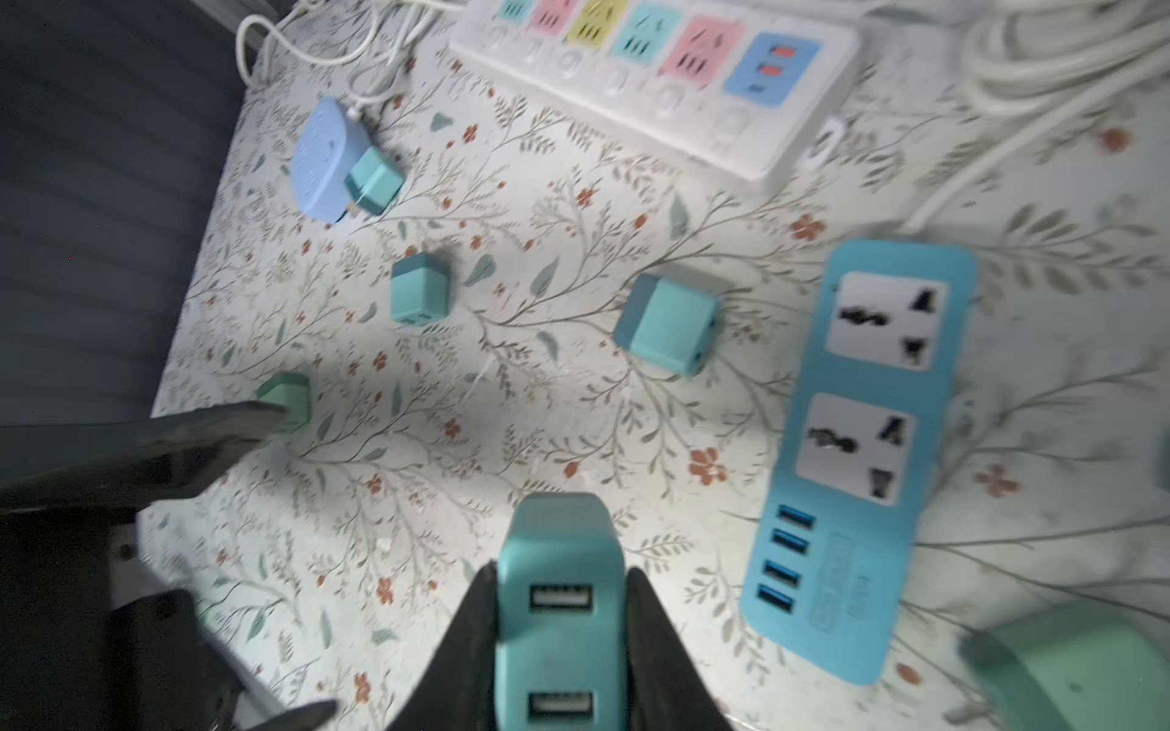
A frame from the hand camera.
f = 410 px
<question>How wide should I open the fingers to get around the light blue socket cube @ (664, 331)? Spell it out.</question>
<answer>five centimetres</answer>
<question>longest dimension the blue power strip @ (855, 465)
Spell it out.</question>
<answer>sixteen centimetres</answer>
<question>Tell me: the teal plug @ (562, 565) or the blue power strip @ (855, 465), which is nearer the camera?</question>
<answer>the teal plug</answer>
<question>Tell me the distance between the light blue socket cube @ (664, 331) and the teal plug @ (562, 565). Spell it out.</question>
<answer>fifteen centimetres</answer>
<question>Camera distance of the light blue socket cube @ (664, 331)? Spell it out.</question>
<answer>twenty-one centimetres</answer>
